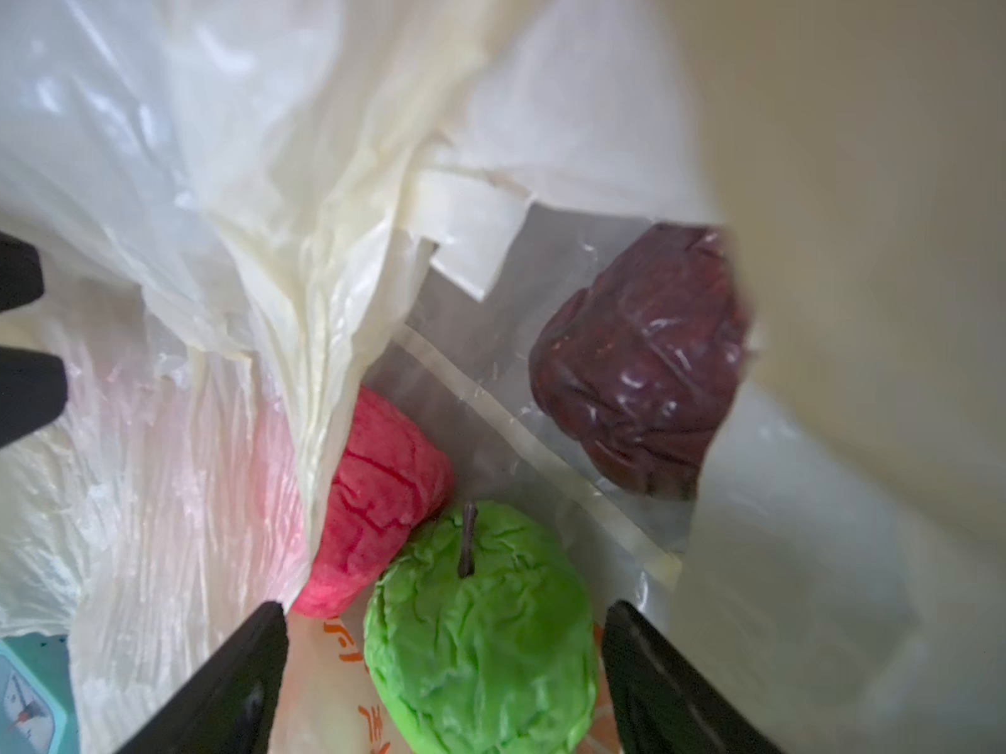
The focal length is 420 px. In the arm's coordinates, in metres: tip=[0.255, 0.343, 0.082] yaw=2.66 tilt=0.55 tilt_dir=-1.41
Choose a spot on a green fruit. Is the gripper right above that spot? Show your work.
Green fruit: at (480, 648)
Where the gripper would land: (465, 612)
Offset right in the picture ≈ 0.004 m
Offset up in the picture ≈ -0.006 m
Picture right, in the arm's axes = (cos(yaw), sin(yaw)) = (cos(2.66), sin(2.66)) = (-0.886, 0.463)
Picture up, in the arm's axes = (-sin(yaw), cos(yaw)) = (-0.463, -0.886)
Move = offset right × picture right + offset up × picture up = 0.004 × (-0.886, 0.463) + (-0.006) × (-0.463, -0.886) = (-0.001, 0.007) m
Goal = tip + move = (0.255, 0.343) + (-0.001, 0.007) = (0.254, 0.350) m
Length of the move = √((-0.001)² + 0.007²) = 0.007 m
Lined up (within 0.02 m)? 0.007 < 0.02, so yes
